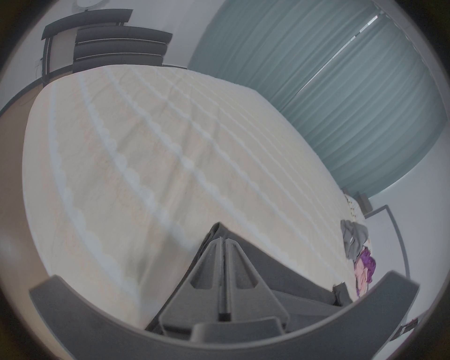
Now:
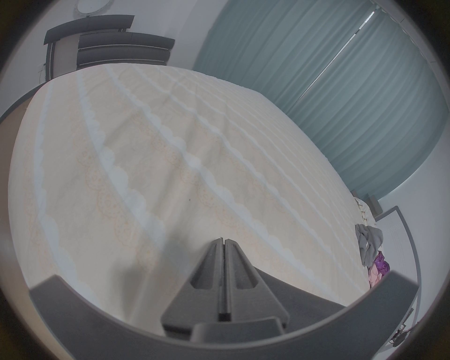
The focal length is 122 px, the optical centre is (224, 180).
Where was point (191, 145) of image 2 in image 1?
[186, 150]
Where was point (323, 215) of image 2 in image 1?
[303, 209]
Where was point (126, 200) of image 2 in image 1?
[139, 193]
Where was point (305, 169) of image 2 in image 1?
[291, 167]
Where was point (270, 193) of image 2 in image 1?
[251, 188]
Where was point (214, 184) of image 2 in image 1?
[204, 181]
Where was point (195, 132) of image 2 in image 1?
[189, 137]
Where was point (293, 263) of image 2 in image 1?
[268, 246]
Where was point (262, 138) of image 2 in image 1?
[250, 140]
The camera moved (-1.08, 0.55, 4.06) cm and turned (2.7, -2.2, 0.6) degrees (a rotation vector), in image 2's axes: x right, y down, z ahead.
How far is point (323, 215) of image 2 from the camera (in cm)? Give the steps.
Match in image 1: (303, 209)
Lens distortion: too large to triangulate
Estimated depth ≈ 23.6 cm
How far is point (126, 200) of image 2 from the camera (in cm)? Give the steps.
Match in image 1: (139, 193)
Lens distortion: too large to triangulate
Estimated depth ≈ 8.2 cm
